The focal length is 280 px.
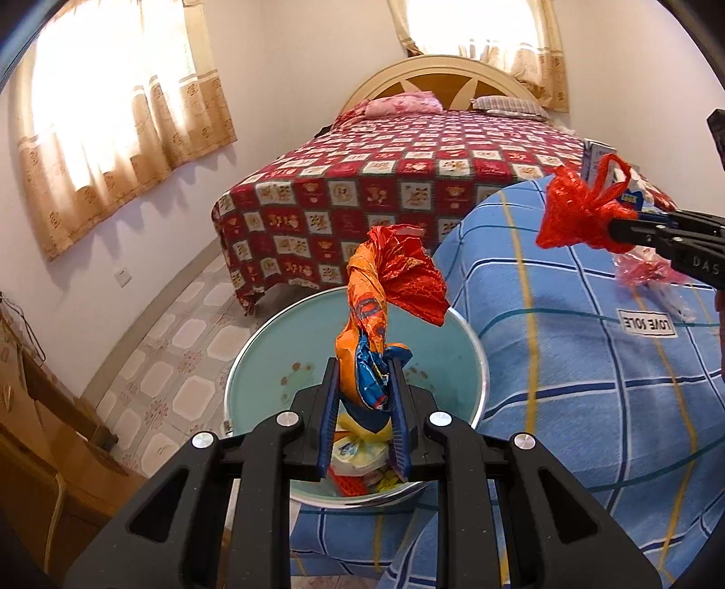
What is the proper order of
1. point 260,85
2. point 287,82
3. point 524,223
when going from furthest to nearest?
point 287,82
point 260,85
point 524,223

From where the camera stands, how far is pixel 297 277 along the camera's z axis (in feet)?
3.306

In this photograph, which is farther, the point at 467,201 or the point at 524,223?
the point at 467,201

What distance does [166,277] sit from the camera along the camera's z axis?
1405 millimetres

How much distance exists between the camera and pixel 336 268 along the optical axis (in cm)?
92.1

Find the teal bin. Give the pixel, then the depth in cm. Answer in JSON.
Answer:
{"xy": [471, 344], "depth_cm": 21.5}

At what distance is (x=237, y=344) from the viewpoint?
1113mm

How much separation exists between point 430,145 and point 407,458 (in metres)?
0.957

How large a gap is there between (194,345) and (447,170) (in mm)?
1259

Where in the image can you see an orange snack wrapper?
(385, 299)

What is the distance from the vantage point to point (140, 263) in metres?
1.203

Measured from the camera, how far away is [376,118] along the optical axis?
179.4 cm

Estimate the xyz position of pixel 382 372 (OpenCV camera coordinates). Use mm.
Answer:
(8, 29, 106)

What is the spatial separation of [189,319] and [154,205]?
72.4cm

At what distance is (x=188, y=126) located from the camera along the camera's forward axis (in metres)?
1.272

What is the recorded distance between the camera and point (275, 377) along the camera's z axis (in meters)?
0.294

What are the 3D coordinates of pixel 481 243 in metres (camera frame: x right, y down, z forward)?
(0.141, -0.065, 0.305)

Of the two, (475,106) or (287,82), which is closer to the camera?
(475,106)

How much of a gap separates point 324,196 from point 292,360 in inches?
22.35
